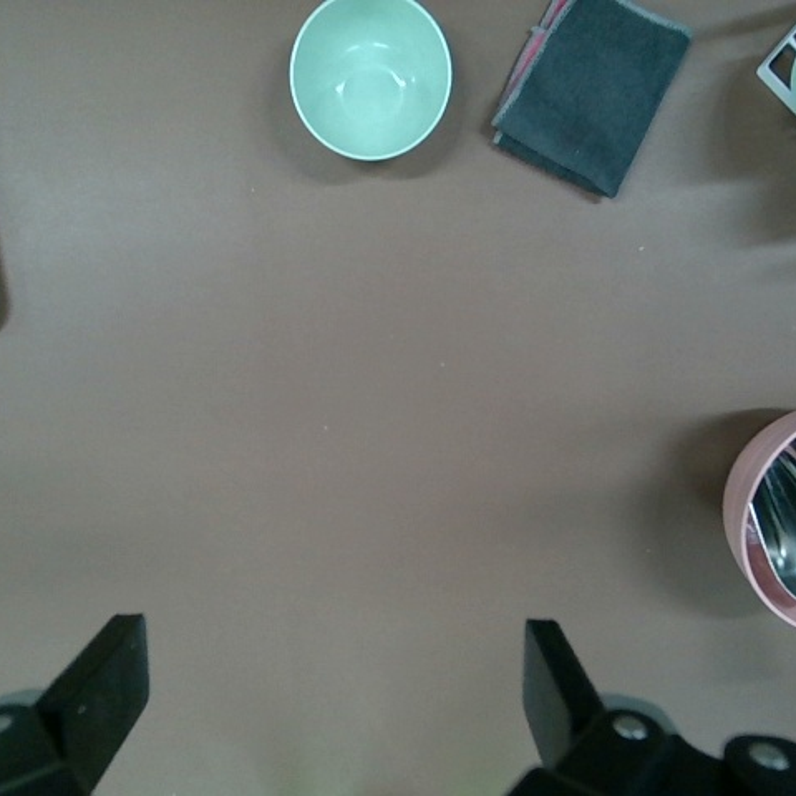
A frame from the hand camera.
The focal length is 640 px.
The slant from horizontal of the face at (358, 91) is 5°.
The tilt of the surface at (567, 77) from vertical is 84°.
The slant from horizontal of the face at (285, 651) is 0°.
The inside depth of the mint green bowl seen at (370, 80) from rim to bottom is 29 mm.
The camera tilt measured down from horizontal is 80°.
